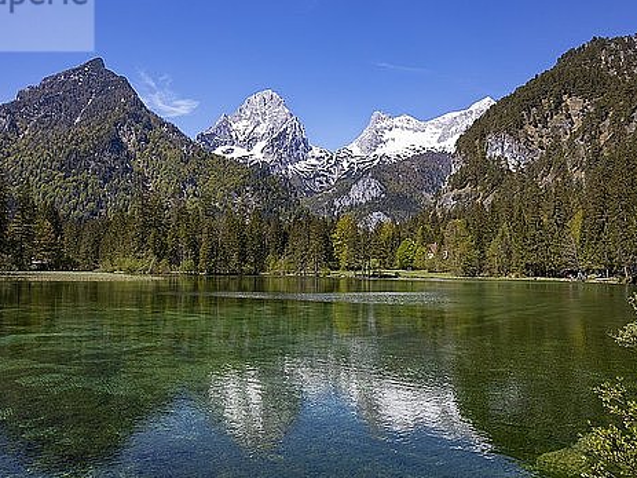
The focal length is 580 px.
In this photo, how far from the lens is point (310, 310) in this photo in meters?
54.9

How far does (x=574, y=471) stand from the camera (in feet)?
48.9

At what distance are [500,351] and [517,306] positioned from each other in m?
31.5

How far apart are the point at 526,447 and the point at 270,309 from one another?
131 feet

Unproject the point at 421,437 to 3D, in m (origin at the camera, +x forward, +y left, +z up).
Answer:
(17.67, -3.09, -5.96)

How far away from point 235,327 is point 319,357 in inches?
501

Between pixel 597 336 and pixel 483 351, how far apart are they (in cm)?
1077

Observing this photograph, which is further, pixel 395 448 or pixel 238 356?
pixel 238 356

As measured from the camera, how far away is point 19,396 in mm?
20905

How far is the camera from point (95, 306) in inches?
2122

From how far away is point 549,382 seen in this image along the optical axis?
81.0 ft

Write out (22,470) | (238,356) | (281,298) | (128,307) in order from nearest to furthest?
1. (22,470)
2. (238,356)
3. (128,307)
4. (281,298)

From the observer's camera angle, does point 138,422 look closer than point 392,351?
Yes

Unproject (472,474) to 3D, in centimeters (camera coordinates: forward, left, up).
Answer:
(1477, -385, -590)

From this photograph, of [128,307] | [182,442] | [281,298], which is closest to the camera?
[182,442]

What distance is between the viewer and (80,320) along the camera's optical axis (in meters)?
43.1

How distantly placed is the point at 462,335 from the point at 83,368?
78.8 feet

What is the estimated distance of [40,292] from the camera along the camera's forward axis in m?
68.2

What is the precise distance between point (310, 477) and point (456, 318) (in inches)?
1440

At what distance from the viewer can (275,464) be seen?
15.2 meters

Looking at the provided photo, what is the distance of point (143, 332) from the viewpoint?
38.0 meters

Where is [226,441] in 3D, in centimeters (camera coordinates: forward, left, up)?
(1684, 268, -587)

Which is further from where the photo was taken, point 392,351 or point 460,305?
point 460,305
